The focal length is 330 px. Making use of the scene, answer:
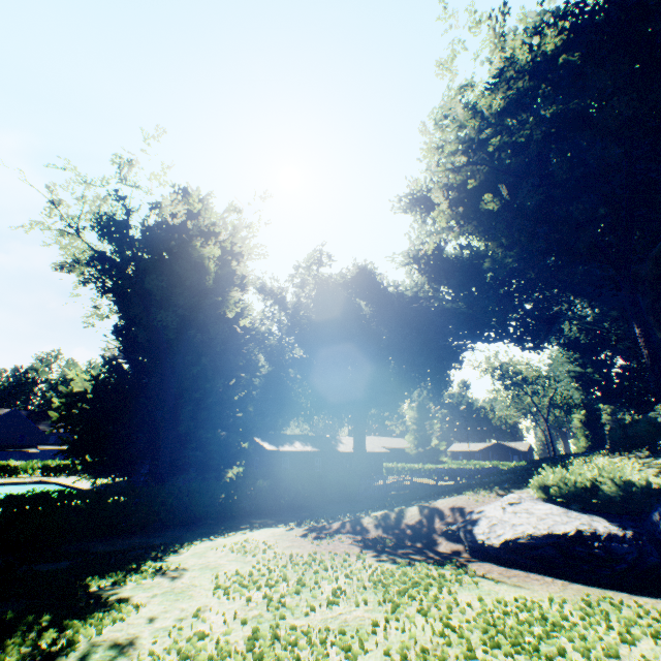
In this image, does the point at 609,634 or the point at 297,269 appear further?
the point at 297,269

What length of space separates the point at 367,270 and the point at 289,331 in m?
11.7

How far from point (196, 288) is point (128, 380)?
752cm

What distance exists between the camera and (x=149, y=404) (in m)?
20.7

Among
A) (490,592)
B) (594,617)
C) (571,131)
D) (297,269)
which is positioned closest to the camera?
(594,617)

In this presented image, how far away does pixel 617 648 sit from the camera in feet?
14.5

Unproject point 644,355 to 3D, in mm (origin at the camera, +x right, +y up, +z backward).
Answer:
(16236, -1306, -17062)

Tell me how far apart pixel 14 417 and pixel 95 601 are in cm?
8843

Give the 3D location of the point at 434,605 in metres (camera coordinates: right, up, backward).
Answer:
(1.77, -4.68, -5.62)

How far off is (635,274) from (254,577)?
93.7 ft

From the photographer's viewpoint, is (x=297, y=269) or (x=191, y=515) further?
(x=297, y=269)

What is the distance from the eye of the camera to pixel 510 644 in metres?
4.47

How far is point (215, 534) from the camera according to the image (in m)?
13.1

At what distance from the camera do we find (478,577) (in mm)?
6984

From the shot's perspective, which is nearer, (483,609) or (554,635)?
(554,635)

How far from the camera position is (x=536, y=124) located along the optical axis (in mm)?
17438

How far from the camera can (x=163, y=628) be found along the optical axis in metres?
4.82

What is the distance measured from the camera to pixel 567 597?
19.9 ft

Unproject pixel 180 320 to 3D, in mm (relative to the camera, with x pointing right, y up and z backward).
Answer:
(-10174, 664, -22375)

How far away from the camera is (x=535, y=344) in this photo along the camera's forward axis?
24969 millimetres

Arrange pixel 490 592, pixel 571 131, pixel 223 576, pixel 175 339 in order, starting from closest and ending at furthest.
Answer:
pixel 490 592 < pixel 223 576 < pixel 571 131 < pixel 175 339

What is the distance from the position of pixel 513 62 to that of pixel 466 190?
10.9 meters

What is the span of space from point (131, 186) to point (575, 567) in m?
22.8
